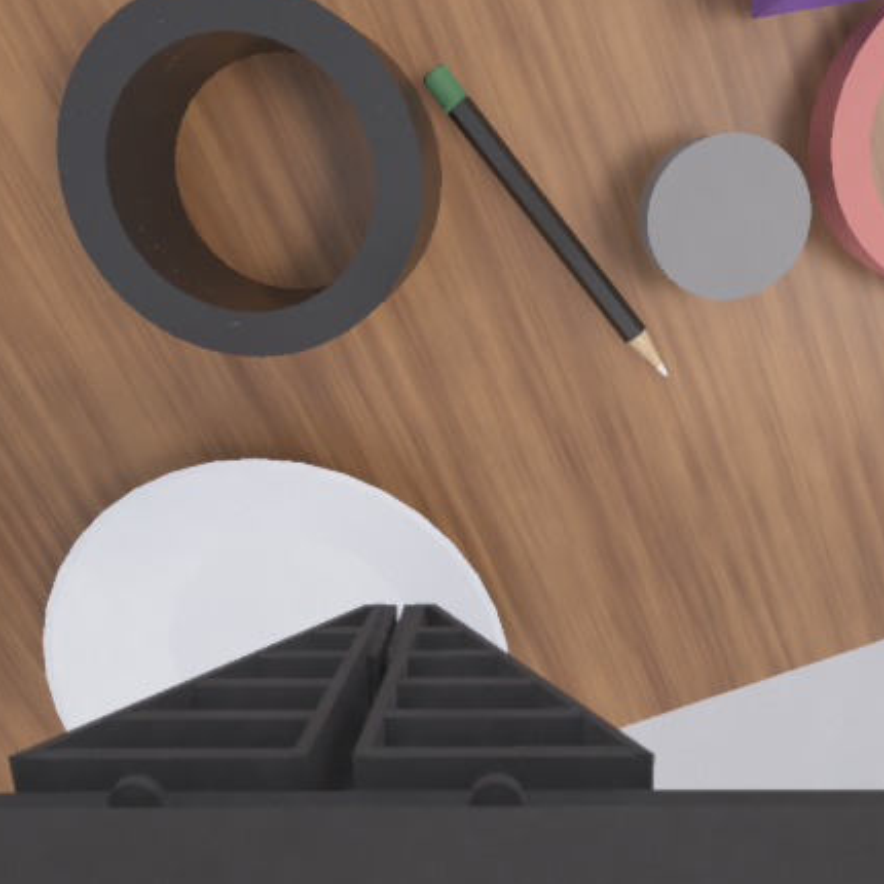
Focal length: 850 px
(1) Is the plate at column 235, row 576 inside 400 millimeters of the manipulator's finger tips? Write 1 for yes and 0 for no.
Solution: 1
(2) Is the pencil at column 539, row 210 inside 100 millimeters of the manipulator's finger tips? Write 1 for yes and 0 for no.
Solution: 0
(3) Is the cap at column 724, row 214 inside 300 millimeters of the manipulator's finger tips? Write 1 for yes and 0 for no.
Solution: 1
(4) Is the roll of tape at column 138, row 173 inside 80 millimeters of the manipulator's finger tips? Write 1 for yes and 0 for no.
Solution: 0
(5) Is the spot at column 693, row 264 inside 80 millimeters of the manipulator's finger tips? Write 1 for yes and 0 for no.
Solution: 0
(6) How far is the spot at column 190, row 445 from where the fingertips are? Answer in a sentence.
Solution: The gap from the gripper tips to the spot at column 190, row 445 is around 215 millimeters.
